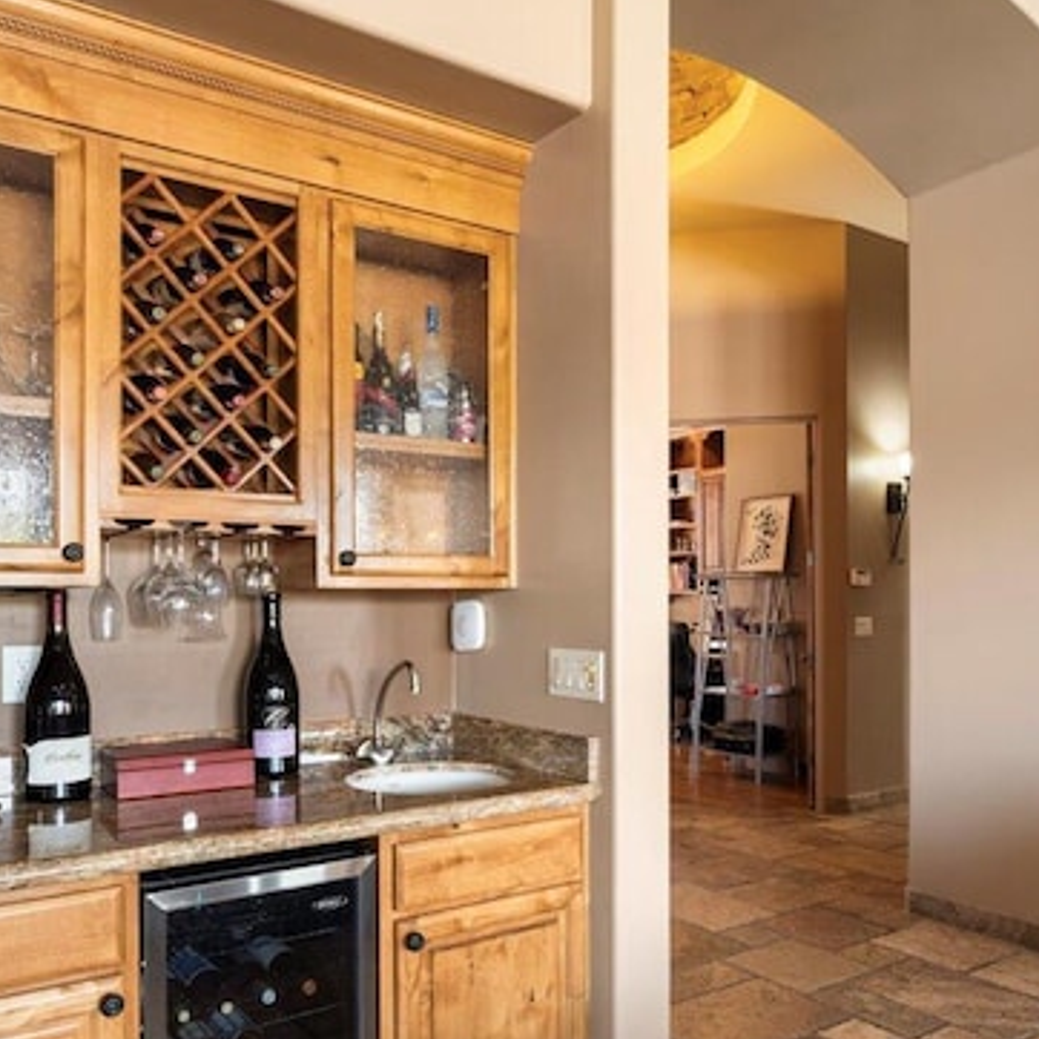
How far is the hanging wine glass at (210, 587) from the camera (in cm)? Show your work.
Endpoints: (211, 533), (201, 641)
Actual span ~ 26.0 cm
Span in the image = sqrt((211 - 201)**2 + (641 - 533)**2) = 108 px
Focal length ~ 1010 px
Distance = focal length * actual span / span in the image = 1010 * 26.0 / 108 = 243.1 cm
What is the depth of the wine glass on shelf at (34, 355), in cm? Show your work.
Endpoints: (35, 323), (40, 397)
Actual span ~ 14.6 cm
Span in the image = sqrt((40 - 35)**2 + (397 - 323)**2) = 74 px
Distance = focal length * actual span / span in the image = 1010 * 14.6 / 74 = 199.3 cm
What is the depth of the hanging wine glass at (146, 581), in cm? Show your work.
Endpoints: (150, 533), (144, 627)
Actual span ~ 22.3 cm
Span in the image = sqrt((150 - 144)**2 + (627 - 533)**2) = 94 px
Distance = focal length * actual span / span in the image = 1010 * 22.3 / 94 = 239.6 cm
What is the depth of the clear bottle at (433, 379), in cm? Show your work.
Endpoints: (430, 303), (436, 439)
Actual span ~ 34.6 cm
Span in the image = sqrt((436 - 430)**2 + (439 - 303)**2) = 136 px
Distance = focal length * actual span / span in the image = 1010 * 34.6 / 136 = 257.0 cm
